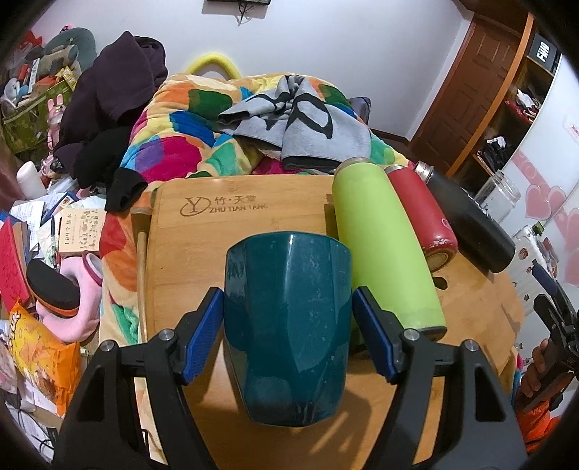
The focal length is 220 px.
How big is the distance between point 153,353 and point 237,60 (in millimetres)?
1727

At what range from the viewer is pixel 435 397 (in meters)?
0.120

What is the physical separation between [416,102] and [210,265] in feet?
8.899

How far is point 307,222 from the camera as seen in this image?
0.216 metres

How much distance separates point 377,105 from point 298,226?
2.233 metres

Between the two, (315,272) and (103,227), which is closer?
(315,272)

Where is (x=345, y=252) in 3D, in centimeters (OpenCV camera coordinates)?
(2.7, 0.9, 10.6)

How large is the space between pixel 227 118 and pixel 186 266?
17.16 inches

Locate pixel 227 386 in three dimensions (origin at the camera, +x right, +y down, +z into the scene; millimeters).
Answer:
(-39, 95, 110)

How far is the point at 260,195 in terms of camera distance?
226mm

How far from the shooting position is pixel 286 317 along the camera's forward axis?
83 millimetres

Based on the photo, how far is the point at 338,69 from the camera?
1.431 m

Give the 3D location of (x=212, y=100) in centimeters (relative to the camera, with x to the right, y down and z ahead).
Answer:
(-23.5, -40.8, 55.9)

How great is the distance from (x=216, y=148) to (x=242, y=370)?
1.379 feet

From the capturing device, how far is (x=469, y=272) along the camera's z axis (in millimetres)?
229

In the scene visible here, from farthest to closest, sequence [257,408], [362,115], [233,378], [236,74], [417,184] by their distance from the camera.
[362,115], [236,74], [417,184], [233,378], [257,408]

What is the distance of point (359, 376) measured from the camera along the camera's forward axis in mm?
130

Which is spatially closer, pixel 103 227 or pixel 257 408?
pixel 257 408

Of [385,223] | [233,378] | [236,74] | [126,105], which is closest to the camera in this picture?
[233,378]

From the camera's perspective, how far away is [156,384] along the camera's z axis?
46mm

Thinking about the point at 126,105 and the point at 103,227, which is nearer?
the point at 103,227

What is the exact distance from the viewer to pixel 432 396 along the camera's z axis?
0.395ft
